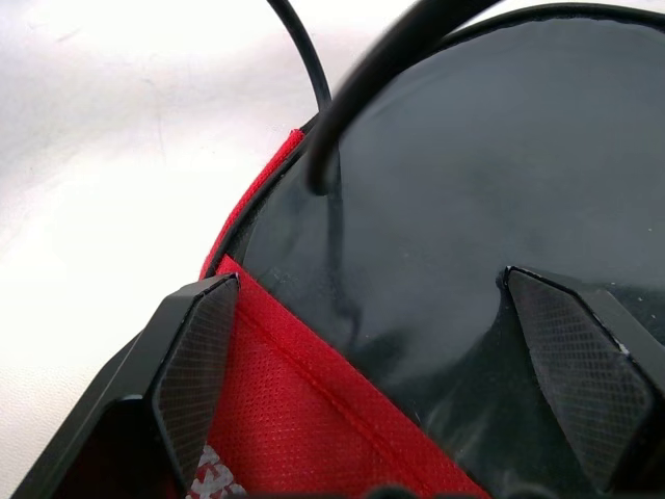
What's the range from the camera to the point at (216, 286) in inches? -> 3.5 inches.
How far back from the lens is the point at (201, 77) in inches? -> 7.3 inches.
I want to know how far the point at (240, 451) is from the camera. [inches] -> 3.5 inches.
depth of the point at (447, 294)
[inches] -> 4.0 inches.
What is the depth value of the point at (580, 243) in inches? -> 4.1 inches.
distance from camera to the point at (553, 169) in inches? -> 4.4 inches.
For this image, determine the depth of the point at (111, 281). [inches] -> 5.5 inches.
